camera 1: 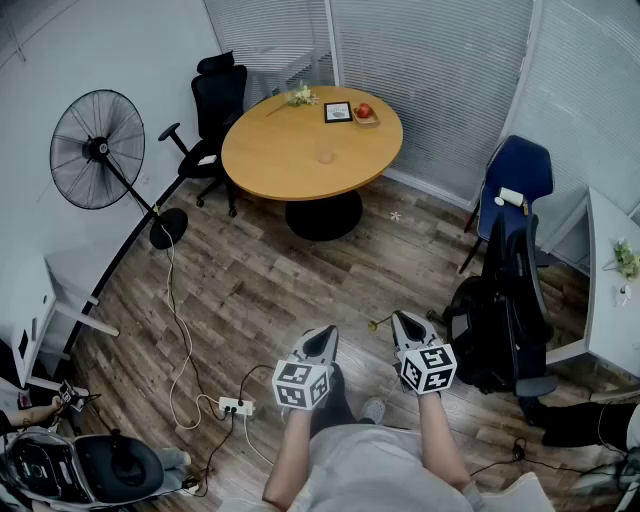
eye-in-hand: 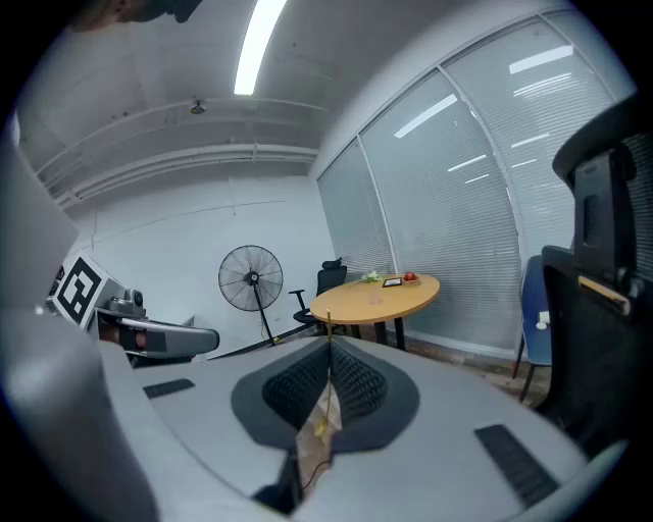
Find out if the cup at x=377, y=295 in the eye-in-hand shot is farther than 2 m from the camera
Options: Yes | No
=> No
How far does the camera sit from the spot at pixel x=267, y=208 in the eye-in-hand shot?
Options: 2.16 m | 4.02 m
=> 2.16 m
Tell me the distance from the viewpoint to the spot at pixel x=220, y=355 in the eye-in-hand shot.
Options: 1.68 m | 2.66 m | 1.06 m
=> 1.68 m
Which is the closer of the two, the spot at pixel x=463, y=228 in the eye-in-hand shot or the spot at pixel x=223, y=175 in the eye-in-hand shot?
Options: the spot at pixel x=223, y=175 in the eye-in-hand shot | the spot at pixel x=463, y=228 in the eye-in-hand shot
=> the spot at pixel x=463, y=228 in the eye-in-hand shot
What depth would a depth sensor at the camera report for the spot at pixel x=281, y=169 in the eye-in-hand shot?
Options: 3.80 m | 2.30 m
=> 2.30 m
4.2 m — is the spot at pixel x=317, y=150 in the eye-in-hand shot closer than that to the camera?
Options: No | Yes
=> Yes
